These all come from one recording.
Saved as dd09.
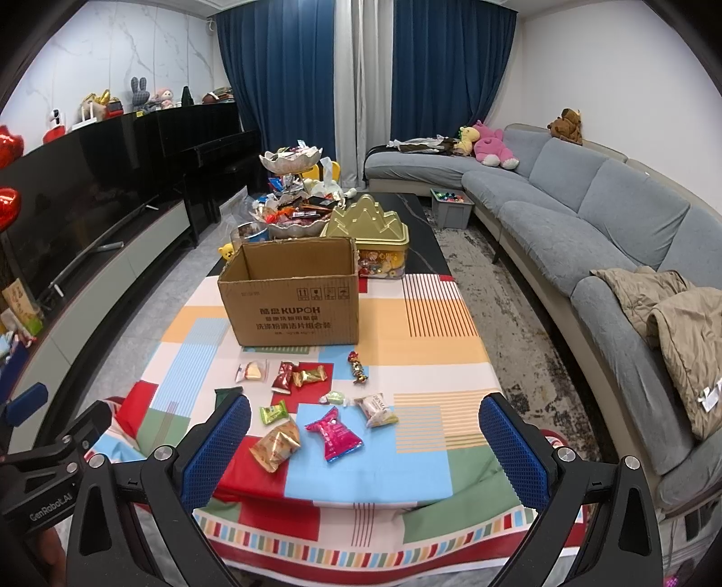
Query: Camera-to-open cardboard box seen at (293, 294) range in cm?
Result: 43 centimeters.
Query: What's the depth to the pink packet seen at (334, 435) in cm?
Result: 35 centimeters.
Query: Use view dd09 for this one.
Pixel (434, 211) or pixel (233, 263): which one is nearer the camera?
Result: Pixel (233, 263).
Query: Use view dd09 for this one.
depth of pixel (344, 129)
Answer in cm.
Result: 232 centimeters.
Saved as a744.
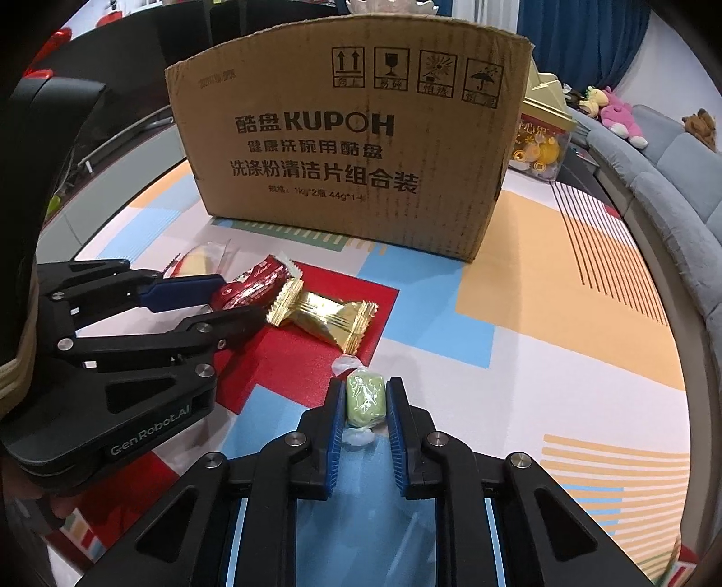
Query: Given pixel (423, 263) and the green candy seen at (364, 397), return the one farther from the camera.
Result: Pixel (423, 263).
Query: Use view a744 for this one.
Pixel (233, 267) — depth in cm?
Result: 18 centimeters.
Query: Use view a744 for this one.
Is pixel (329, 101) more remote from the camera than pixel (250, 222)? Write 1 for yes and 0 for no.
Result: 0
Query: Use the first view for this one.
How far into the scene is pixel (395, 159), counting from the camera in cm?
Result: 191 centimeters.
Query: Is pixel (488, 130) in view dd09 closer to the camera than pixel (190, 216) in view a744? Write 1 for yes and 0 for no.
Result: 0
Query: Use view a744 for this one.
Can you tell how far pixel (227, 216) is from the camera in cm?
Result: 22 centimeters.
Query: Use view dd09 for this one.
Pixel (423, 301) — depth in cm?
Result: 62 centimeters.
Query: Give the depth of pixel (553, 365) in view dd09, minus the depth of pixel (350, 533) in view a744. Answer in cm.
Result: 84 centimeters.
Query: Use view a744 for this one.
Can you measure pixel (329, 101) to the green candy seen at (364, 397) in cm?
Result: 15 centimeters.
